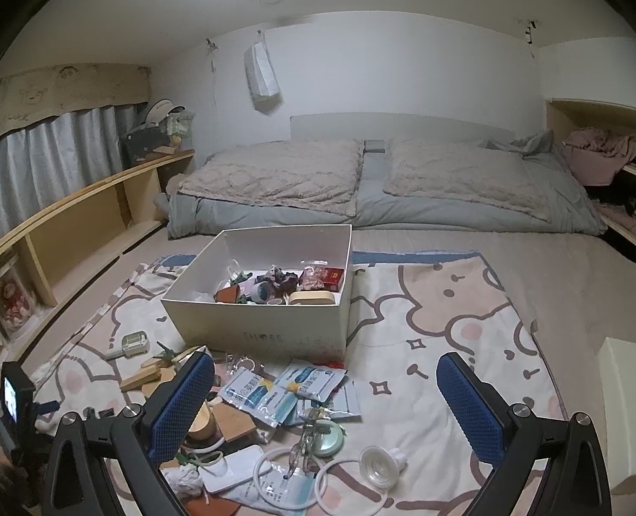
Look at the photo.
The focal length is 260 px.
nearer item, the spot at pixel (x=144, y=442) vs the spot at pixel (x=292, y=437) ... The spot at pixel (x=144, y=442).
camera-nearest of the spot at pixel (x=478, y=400) and the spot at pixel (x=390, y=387) ... The spot at pixel (x=478, y=400).
camera depth of the spot at pixel (x=328, y=165) ... 38 inches.
farther object (the spot at pixel (x=534, y=381) | the spot at pixel (x=234, y=200)) ... The spot at pixel (x=234, y=200).
3D dist the spot at pixel (x=292, y=437) to the spot at pixel (x=328, y=165) ... 35 inches.
